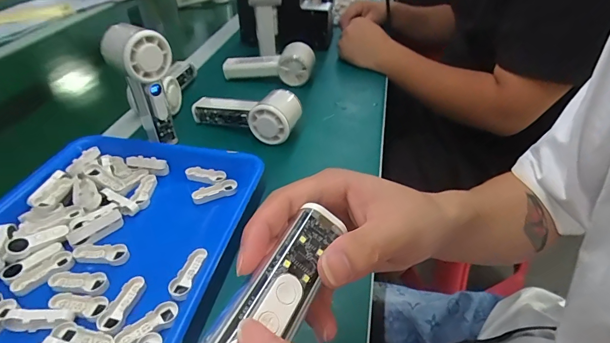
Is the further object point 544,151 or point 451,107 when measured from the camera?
point 451,107

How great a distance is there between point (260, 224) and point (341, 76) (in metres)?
0.528

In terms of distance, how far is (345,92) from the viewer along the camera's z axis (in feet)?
2.035

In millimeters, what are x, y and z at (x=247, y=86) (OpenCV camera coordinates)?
(-99, -148, 647)

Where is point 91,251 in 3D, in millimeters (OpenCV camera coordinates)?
(-204, 76, 354)

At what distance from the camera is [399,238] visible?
18.9 centimetres

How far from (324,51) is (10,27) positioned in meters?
0.764

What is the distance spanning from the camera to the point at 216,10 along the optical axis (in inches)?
43.75

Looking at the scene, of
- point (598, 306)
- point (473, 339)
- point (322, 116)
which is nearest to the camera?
point (598, 306)

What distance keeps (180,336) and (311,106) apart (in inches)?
15.41

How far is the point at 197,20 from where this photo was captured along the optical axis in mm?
1154

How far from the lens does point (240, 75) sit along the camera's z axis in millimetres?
649

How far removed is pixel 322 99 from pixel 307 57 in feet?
0.298

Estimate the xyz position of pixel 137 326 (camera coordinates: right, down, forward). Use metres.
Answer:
(-0.133, 0.124, 0.295)

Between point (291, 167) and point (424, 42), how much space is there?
1.934 ft

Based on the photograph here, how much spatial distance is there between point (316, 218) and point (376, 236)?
3.2 centimetres

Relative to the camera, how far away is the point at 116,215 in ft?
1.244

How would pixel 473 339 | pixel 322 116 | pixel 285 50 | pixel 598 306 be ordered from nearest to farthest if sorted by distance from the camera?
pixel 598 306 → pixel 473 339 → pixel 322 116 → pixel 285 50

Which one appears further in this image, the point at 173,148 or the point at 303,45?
the point at 303,45

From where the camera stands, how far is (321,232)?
0.194 m

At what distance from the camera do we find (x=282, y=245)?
0.597 ft

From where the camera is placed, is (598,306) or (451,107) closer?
(598,306)

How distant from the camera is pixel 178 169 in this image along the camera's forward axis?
0.448 metres
